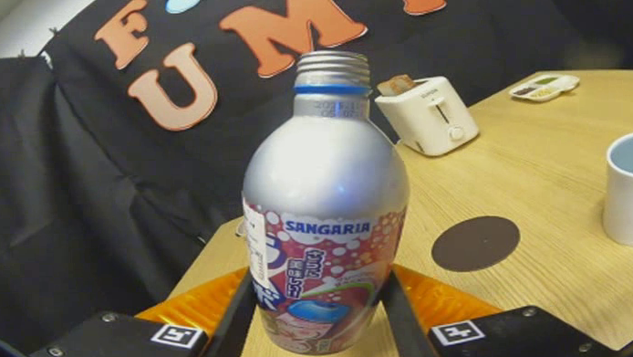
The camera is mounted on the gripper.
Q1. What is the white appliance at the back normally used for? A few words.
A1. Toasting bread

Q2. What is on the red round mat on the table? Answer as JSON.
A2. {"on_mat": null, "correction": "The round mat is dark brown, not red, and nothing is on it."}

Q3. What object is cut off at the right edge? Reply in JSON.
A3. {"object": "white mug"}

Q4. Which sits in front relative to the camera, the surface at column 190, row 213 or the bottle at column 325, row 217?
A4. The bottle at column 325, row 217

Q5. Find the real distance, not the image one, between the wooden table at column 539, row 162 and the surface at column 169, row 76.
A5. ~1007 millimetres

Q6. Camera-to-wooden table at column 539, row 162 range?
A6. ~307 millimetres

